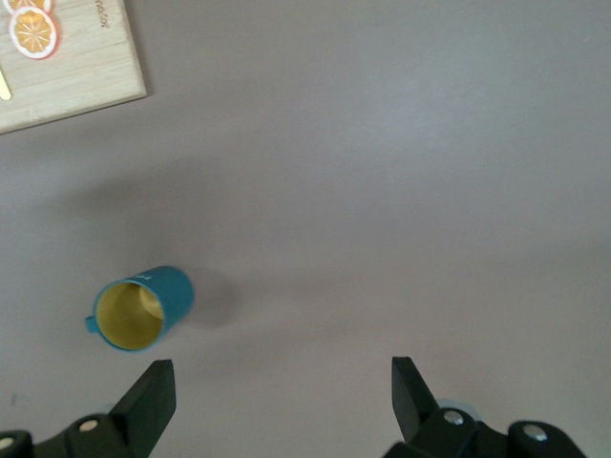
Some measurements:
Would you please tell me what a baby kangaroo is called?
A joey
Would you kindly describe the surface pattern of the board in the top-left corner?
It has a pale wood-grain look with dark lettering near one edge.
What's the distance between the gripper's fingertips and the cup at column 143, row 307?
about 37.1 centimeters
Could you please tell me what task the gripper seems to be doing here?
Possibly reaching for a mug
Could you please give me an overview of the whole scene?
A blue mug with a yellow inside lies on a plain grey surface, with its opening visible. Part of a pale wooden board with orange citrus slices on it shows in the top-left corner. Two black gripper fingers reach in from the bottom edge.
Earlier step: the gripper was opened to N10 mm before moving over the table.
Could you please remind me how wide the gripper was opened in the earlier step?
N10 mm
